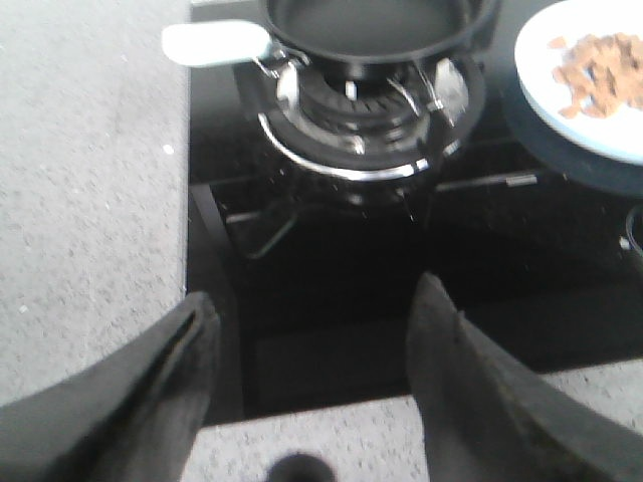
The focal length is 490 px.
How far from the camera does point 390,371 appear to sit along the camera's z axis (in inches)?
11.17

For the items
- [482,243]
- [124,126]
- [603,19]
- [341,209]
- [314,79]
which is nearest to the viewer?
[482,243]

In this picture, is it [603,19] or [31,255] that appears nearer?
[31,255]

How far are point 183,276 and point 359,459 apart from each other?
158 millimetres

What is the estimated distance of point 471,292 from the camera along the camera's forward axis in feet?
1.011

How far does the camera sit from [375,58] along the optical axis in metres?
0.303

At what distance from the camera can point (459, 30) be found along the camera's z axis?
0.350 meters

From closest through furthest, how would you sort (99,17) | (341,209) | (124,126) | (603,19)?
(341,209)
(124,126)
(603,19)
(99,17)

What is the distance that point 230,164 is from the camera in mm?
380

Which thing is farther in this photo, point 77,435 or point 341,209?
point 341,209

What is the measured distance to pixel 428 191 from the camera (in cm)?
35.5

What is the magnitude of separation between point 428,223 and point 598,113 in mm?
166

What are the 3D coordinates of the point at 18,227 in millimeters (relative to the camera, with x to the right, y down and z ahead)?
(-220, 6, 359)

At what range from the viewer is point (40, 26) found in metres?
0.501

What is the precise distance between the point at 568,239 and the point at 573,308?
0.164ft

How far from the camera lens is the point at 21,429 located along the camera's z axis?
6.2 centimetres

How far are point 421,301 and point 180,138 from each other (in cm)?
32.7

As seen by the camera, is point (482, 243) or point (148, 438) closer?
point (148, 438)

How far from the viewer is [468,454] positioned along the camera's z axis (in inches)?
3.42

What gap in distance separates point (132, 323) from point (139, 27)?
319mm

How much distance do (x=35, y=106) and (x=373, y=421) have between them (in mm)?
382

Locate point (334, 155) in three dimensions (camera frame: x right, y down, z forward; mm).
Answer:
(8, -46, 357)

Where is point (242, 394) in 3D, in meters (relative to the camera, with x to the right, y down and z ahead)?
(-0.045, 0.100, 0.281)
